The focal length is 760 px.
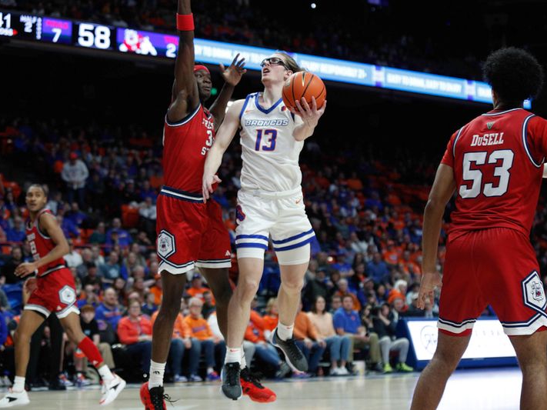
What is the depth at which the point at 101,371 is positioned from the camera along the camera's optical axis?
774 cm

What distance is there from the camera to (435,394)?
404 cm

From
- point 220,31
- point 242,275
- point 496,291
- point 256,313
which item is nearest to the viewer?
point 496,291

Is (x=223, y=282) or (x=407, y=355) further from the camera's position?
(x=407, y=355)

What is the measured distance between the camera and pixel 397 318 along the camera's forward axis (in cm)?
1371

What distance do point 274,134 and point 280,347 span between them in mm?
1804

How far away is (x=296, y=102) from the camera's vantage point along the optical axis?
543cm

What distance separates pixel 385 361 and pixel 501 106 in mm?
9471

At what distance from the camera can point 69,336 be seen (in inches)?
310

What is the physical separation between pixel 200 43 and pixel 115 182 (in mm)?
3586

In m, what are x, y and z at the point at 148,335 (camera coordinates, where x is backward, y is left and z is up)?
(-10.93, 1.80, -1.88)

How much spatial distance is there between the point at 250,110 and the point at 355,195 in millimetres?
15626

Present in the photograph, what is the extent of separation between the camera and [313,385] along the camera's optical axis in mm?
10114

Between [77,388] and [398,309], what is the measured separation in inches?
246

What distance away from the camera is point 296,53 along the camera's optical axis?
1840 cm

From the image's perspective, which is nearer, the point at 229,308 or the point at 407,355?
the point at 229,308

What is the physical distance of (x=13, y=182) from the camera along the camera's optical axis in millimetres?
16172

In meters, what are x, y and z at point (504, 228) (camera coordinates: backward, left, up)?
(-3.98, -1.21, -0.13)

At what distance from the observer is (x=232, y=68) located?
6.13 m

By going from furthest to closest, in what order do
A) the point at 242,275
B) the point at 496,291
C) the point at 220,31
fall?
1. the point at 220,31
2. the point at 242,275
3. the point at 496,291

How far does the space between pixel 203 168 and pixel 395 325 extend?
8.39m

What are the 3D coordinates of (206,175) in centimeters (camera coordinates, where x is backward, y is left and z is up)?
(-569, 50, 22)

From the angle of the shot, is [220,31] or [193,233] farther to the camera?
[220,31]
